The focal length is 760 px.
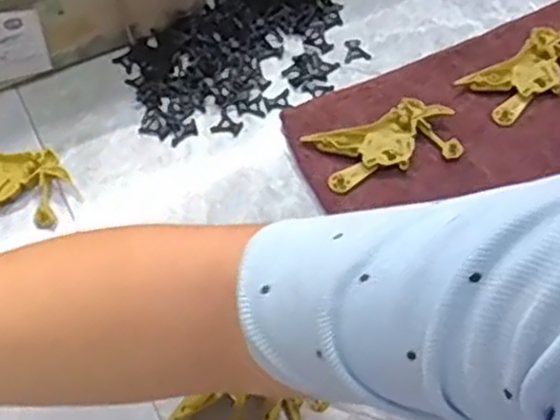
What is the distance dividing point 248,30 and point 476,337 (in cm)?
42.0

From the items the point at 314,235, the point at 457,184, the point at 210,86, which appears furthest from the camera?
the point at 210,86

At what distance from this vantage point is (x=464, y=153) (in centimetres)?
54.5

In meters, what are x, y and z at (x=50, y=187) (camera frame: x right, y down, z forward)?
(-0.165, -0.016, 0.556)

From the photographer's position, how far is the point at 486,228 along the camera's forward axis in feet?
0.892

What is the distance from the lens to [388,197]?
53.8cm

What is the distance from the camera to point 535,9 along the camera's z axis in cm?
63.9

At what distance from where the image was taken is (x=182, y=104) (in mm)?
591

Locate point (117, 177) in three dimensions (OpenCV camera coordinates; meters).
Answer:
(-0.119, -0.024, 0.566)

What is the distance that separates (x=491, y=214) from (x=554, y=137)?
0.992 ft

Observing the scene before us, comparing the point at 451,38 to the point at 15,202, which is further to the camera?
the point at 451,38

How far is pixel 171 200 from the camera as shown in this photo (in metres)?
0.550

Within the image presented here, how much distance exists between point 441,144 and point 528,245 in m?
0.305

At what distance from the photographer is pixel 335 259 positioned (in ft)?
1.048

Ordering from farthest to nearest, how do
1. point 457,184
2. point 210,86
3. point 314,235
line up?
point 210,86 > point 457,184 > point 314,235

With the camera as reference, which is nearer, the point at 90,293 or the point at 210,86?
the point at 90,293

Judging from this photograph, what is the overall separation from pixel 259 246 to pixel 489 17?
37.5 centimetres

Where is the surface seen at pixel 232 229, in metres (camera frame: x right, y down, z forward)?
(-0.024, 0.010, 0.383)

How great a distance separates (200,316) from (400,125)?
259 mm

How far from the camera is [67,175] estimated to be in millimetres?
557

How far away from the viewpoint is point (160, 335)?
1.175 feet

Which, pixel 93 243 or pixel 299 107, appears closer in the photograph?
pixel 93 243

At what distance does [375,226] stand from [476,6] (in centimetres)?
37.6
